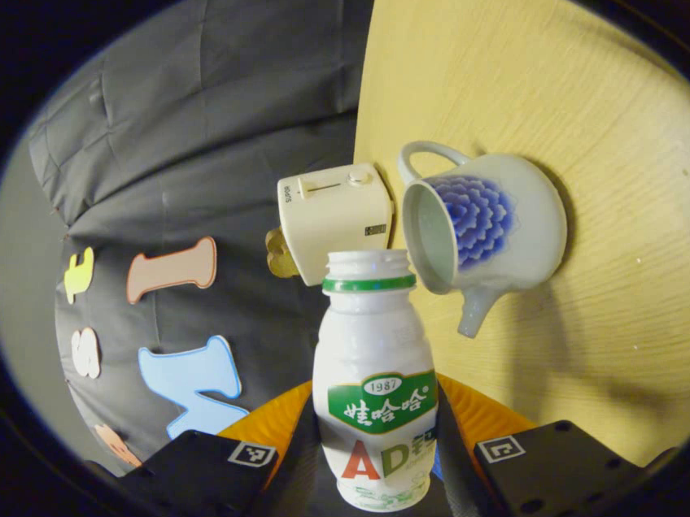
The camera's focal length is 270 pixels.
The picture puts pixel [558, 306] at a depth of 10.5 centimeters.
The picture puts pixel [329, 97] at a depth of 51.4 centimeters.
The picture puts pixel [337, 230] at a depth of 34.9 centimeters.
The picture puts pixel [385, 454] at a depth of 8.2 centimeters.
